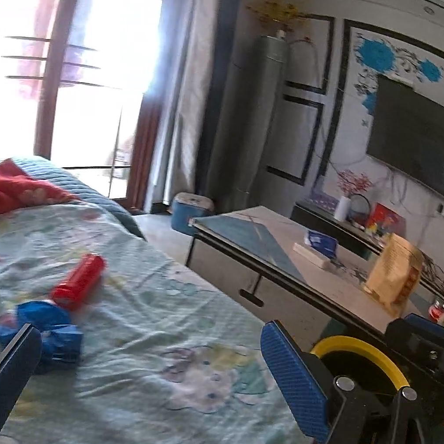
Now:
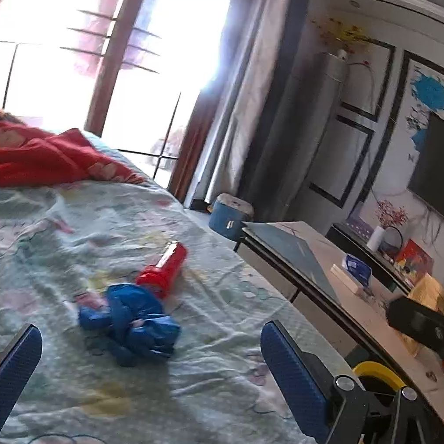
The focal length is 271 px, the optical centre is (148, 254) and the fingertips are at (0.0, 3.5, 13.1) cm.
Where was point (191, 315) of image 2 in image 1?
[104, 321]
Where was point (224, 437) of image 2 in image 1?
[130, 435]
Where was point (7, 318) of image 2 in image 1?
out of view
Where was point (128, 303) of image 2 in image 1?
[35, 318]
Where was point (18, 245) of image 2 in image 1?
out of view
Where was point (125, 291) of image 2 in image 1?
[31, 308]
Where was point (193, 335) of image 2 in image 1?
[105, 340]
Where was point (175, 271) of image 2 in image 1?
[89, 282]
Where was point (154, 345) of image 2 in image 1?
[54, 353]
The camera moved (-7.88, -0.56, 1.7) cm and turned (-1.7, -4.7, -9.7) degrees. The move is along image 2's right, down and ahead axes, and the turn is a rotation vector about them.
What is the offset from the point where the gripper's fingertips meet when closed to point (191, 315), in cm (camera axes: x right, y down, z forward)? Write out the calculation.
In image 1: (104, 321)
Lens distortion: small
Corrected for the turn = (104, 321) rotated by (1.7, 4.7, 9.7) degrees = (117, 306)
Disparity in x = 117 − 191 = -74 px
Pixels from centre = 117 − 148 = -31 px
Depth = (focal length × move right − pixels from centre × move ahead) ÷ disparity = (271 × (-7.88) − (-31) × 1.7) ÷ (-74) = (-2135.48 − (-52.7)) ÷ (-74) = -2082.78 ÷ (-74) = 28.1 cm
Right of the camera ≈ 4.5 cm
Down from the camera ≈ 6.5 cm
Offset = (right, down, depth) − fingertips = (4.5, 6.5, 28.1) − (0.0, 3.5, 13.1) = (4.5, 3.0, 15.0) cm
Between the fingers? no
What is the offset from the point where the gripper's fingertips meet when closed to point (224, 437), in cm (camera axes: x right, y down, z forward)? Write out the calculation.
In image 1: (130, 435)
Lens distortion: too large to triangulate
Depth by eye ≈ 16.4 cm
Right of the camera ≈ 5.7 cm
Down from the camera ≈ 13.8 cm
Offset = (right, down, depth) − fingertips = (5.7, 13.8, 16.4) − (0.0, 3.5, 13.1) = (5.7, 10.3, 3.3) cm
Between the fingers? no
